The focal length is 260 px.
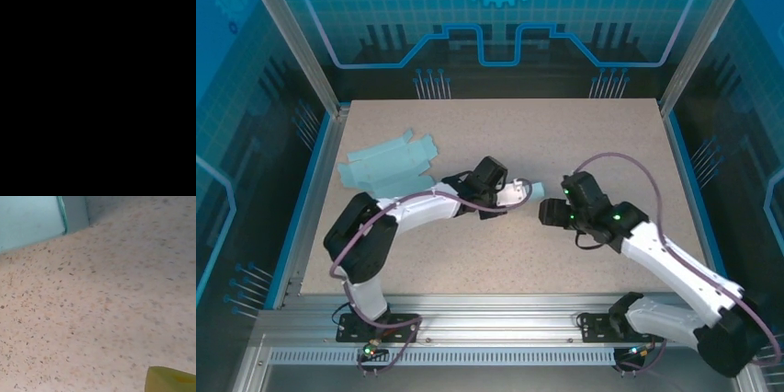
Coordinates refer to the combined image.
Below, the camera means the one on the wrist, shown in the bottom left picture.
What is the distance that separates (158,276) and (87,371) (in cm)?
10.3

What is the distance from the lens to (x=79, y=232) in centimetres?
24.4

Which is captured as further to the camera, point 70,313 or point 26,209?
point 70,313

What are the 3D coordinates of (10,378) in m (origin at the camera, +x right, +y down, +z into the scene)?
(-0.084, 0.083, 0.245)

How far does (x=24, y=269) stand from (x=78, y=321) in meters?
0.07

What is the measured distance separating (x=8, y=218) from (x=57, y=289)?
108mm

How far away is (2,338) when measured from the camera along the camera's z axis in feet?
0.82

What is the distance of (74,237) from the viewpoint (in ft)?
0.80

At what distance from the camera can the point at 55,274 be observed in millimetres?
246

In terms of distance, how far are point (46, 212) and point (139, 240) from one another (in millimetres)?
112

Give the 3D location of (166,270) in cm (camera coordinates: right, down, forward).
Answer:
(5.7, -2.0, 22.9)

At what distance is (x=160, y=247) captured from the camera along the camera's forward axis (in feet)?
0.76

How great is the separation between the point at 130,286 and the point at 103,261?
3.2 centimetres

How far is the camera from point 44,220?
5.68 inches

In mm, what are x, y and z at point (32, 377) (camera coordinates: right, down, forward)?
(-61, 78, 242)

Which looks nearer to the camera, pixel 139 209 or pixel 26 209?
pixel 26 209

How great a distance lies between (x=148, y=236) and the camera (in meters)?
0.23

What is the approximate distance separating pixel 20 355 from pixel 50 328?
0.04 m

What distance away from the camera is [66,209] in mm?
149

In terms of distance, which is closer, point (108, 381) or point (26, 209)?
point (26, 209)

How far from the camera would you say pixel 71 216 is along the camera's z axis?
0.525 ft
